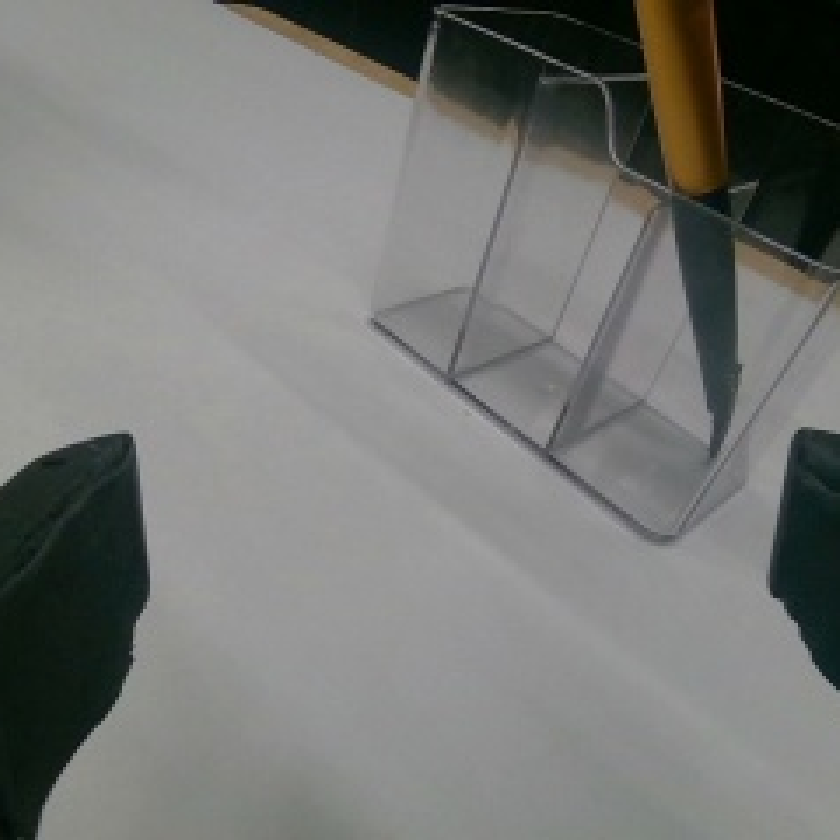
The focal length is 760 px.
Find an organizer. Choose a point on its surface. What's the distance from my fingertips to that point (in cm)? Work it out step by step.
Where the fingertips would meet: pixel (454, 464), depth ~ 11.2 cm
Organizer: pixel (533, 299), depth ~ 21.2 cm
Ahead = object depth - fingertip depth = 21.2 - 11.2 = 10.0 cm
Right of the fingertips ~ 3.0 cm
Down from the fingertips ~ -4.0 cm
Total distance = sqrt(ahead**2 + right**2 + down**2) = sqrt(10.0**2 + 3.0**2 + (-4.0)**2) = 11.2 cm
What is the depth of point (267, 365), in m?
0.238
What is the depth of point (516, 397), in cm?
22.9
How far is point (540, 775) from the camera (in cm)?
15.1
